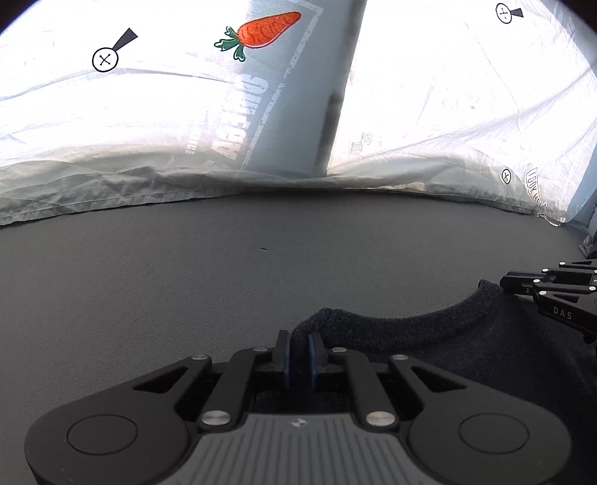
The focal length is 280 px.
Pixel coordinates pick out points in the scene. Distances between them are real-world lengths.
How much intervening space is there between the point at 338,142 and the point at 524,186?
421mm

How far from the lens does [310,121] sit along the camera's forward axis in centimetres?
24.1

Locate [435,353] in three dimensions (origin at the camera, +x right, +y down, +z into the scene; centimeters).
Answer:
(9.2, 5.5, 16.5)

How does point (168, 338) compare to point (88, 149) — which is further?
point (88, 149)

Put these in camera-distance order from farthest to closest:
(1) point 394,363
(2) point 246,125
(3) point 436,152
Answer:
(3) point 436,152 > (2) point 246,125 > (1) point 394,363

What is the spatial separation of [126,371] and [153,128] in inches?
8.64

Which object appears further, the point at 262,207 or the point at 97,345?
the point at 262,207

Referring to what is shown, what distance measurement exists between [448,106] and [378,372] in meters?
0.30

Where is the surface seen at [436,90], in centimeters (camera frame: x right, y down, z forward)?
(14.9, -19.5, 22.5)

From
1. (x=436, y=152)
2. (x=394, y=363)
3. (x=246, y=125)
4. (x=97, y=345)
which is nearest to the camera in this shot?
(x=394, y=363)

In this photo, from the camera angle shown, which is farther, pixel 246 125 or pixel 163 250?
pixel 246 125

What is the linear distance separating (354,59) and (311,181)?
0.439 ft

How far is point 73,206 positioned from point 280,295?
0.804 feet

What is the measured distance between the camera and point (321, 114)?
0.24 meters

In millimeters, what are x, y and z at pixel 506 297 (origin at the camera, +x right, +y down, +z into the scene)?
(195, 24, 205)

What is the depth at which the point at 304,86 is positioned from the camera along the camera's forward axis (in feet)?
0.69

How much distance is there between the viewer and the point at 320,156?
27.2 centimetres

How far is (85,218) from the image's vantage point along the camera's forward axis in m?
0.22

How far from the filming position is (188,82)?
0.19 meters

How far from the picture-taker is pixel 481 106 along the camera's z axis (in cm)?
24.2

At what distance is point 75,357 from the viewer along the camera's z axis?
13.4cm

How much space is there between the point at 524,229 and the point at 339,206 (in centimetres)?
34.5

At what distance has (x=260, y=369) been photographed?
0.301 ft
